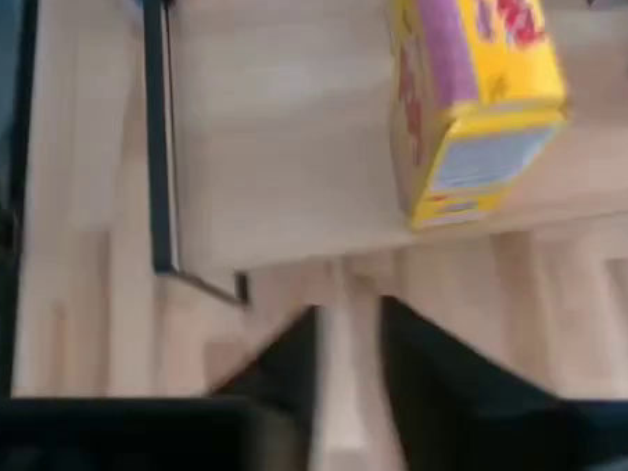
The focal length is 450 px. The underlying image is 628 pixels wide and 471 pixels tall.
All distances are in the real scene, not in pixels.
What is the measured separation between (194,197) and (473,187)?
166 millimetres

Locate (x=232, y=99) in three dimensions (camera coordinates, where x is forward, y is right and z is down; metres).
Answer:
(0.296, -0.054, -0.090)

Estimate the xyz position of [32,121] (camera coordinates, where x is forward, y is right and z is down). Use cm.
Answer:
(48.5, -30.8, -12.5)

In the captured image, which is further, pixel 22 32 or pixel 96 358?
pixel 22 32

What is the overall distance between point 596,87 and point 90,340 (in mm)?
449

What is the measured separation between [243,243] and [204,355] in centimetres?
17.9

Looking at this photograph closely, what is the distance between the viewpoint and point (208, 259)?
0.884 feet

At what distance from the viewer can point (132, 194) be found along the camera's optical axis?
0.451 m

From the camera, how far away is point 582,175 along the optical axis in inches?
10.19

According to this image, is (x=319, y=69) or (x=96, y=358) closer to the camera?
(x=319, y=69)

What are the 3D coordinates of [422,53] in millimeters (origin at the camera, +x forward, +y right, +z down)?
(158, 38, -64)

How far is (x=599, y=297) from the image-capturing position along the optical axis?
381 millimetres

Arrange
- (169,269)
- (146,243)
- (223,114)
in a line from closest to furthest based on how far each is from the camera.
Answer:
(169,269) < (223,114) < (146,243)

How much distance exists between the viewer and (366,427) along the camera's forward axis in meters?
0.374

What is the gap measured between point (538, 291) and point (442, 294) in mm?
81

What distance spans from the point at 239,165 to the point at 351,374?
8.24 inches

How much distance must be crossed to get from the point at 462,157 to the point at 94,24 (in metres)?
0.506

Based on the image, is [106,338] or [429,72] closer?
[429,72]

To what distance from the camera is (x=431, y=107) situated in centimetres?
15.8

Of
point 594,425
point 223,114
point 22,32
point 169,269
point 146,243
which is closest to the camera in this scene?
point 594,425

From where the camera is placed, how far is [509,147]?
0.541 feet

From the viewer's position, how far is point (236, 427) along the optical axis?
0.115 feet

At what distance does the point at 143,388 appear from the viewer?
1.317 ft
